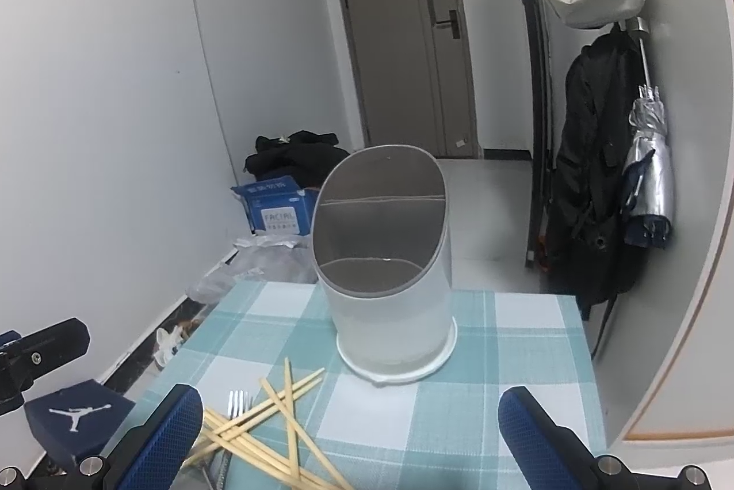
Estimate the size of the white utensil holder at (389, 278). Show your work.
Actual size ≈ 20.4 cm
Opposite edges: (375, 146), (391, 384)
Apparent size = √((391 - 375)² + (384 - 146)²) = 239 px
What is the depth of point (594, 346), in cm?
65.1
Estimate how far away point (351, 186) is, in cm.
29.5
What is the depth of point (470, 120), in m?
2.113
